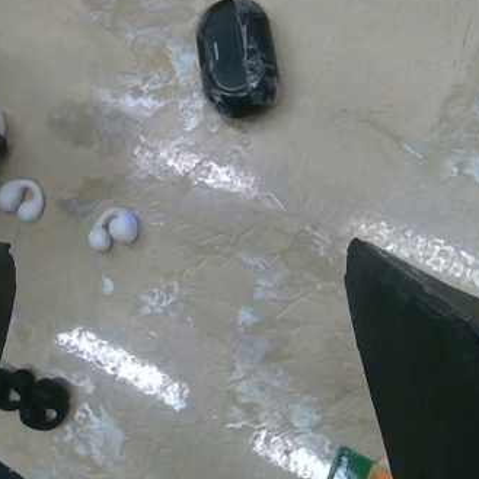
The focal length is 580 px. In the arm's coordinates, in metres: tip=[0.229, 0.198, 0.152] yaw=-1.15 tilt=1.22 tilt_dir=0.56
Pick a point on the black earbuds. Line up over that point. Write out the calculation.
Black earbuds: at (35, 396)
Where the gripper would land: (281, 307)
Error right in the picture ≈ -0.127 m
Error up in the picture ≈ -0.042 m
Picture right, in the arm's axes = (cos(yaw), sin(yaw)) = (cos(-1.15), sin(-1.15)) = (0.408, -0.913)
Picture up, in the arm's axes = (-sin(yaw), cos(yaw)) = (0.913, 0.408)
Move = error right × picture right + error up × picture up = -0.127 × (0.408, -0.913) + (-0.042) × (0.913, 0.408) = (-0.090, 0.099) m
New position = tip + move = (0.229, 0.198) + (-0.090, 0.099) = (0.139, 0.297) m
Length of the move = √((-0.090)² + 0.099²) = 0.134 m
Lined up to begin with (within 0.02 m)? 0.134 ≥ 0.02, so no
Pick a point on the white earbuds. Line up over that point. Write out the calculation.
White earbuds: at (21, 200)
Where the gripper would land: (281, 307)
Error right in the picture ≈ -0.145 m
Error up in the picture ≈ 0.065 m
Picture right, in the arm's axes = (cos(yaw), sin(yaw)) = (cos(-1.15), sin(-1.15)) = (0.408, -0.913)
Picture up, in the arm's axes = (-sin(yaw), cos(yaw)) = (0.913, 0.408)
Move = error right × picture right + error up × picture up = -0.145 × (0.408, -0.913) + 0.065 × (0.913, 0.408) = (0.000, 0.159) m
New position = tip + move = (0.229, 0.198) + (0.000, 0.159) = (0.229, 0.357) m
Length of the move = √(0.000² + 0.159²) = 0.159 m
Lined up to begin with (within 0.02 m)? 0.159 ≥ 0.02, so no
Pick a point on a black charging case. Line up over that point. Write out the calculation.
Black charging case: at (238, 56)
Where the gripper would land: (281, 307)
Error right in the picture ≈ -0.009 m
Error up in the picture ≈ 0.120 m
Picture right, in the arm's axes = (cos(yaw), sin(yaw)) = (cos(-1.15), sin(-1.15)) = (0.408, -0.913)
Picture up, in the arm's axes = (-sin(yaw), cos(yaw)) = (0.913, 0.408)
Move = error right × picture right + error up × picture up = -0.009 × (0.408, -0.913) + 0.120 × (0.913, 0.408) = (0.106, 0.057) m
New position = tip + move = (0.229, 0.198) + (0.106, 0.057) = (0.335, 0.255) m
Length of the move = √(0.106² + 0.057²) = 0.120 m
Lined up to begin with (within 0.02 m)? 0.120 ≥ 0.02, so no
